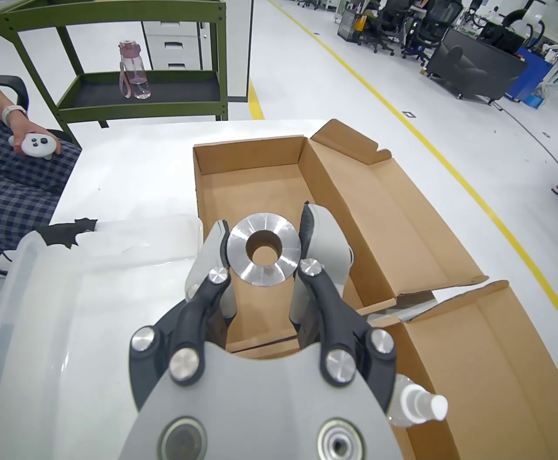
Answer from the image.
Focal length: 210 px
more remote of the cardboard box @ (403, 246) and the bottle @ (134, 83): the bottle
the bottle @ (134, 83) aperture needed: 10.4 cm
